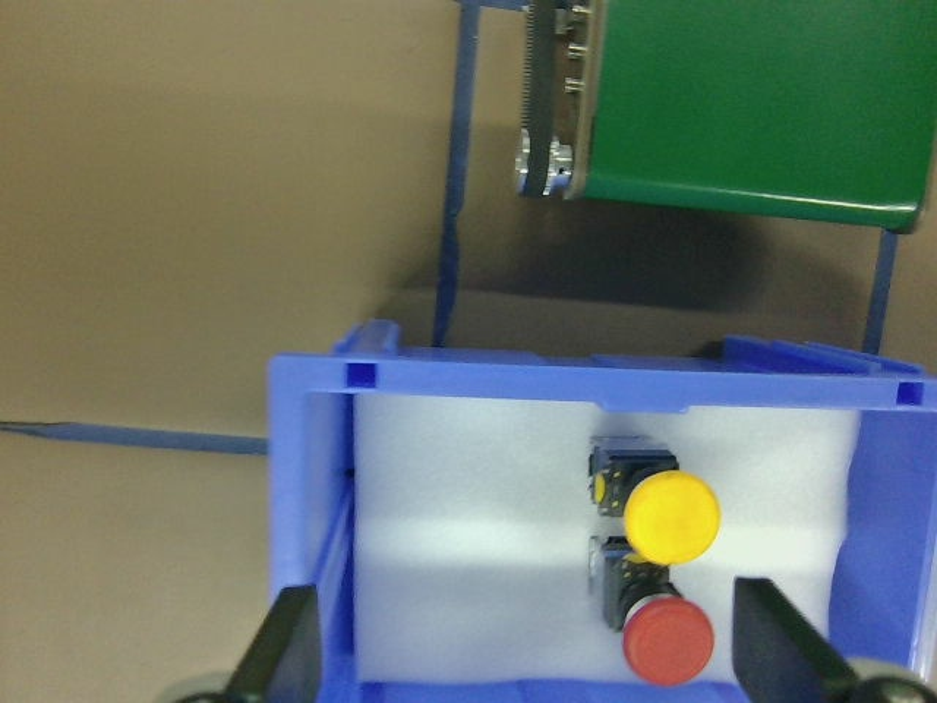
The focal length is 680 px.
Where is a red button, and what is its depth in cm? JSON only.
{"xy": [668, 639], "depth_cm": 27.4}
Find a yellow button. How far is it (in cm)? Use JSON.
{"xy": [671, 516], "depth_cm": 26.8}
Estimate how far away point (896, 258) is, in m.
0.371
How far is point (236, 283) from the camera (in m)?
0.346
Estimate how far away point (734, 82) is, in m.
0.282
